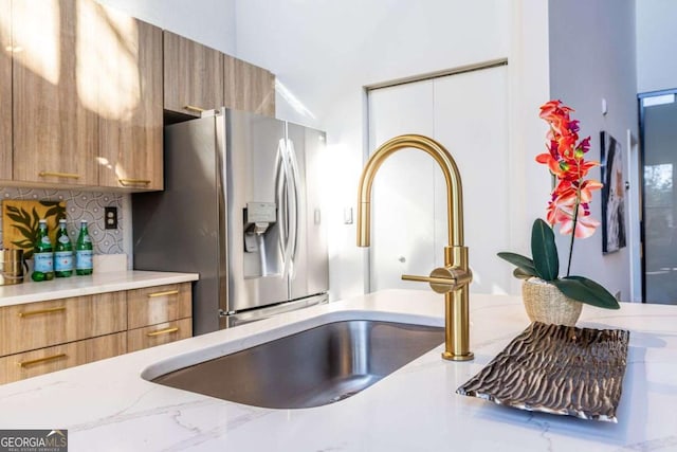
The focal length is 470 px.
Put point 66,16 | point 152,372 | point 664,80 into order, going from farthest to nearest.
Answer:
point 664,80, point 66,16, point 152,372

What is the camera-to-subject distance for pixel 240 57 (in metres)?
3.64

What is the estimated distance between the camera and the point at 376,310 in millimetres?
1254

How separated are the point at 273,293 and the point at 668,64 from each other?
496 centimetres

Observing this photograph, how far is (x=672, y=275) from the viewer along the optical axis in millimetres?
4973

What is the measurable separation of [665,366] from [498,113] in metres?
2.09

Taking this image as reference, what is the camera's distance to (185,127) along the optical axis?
8.40ft

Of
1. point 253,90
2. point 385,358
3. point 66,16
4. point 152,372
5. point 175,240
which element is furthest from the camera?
point 253,90

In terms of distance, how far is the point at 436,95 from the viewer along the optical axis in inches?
113

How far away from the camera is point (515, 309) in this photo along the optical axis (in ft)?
4.22

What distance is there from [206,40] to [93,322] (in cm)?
224

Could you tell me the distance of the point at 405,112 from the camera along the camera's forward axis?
2984 millimetres

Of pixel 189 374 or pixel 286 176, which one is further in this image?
pixel 286 176

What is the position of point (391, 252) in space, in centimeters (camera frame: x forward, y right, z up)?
(304, 34, -17)

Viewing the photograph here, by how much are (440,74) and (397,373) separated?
2.42m

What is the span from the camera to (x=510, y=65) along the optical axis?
2453 millimetres

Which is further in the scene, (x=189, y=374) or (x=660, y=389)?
(x=189, y=374)

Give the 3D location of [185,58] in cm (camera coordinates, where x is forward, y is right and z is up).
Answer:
(272, -88, 96)

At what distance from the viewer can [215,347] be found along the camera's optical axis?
3.04 ft

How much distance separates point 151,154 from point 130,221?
21.3 inches

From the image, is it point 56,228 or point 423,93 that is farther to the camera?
point 423,93

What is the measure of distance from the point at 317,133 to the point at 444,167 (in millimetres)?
2287

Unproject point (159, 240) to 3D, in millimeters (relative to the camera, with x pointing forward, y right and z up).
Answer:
(2697, -1019, -84)
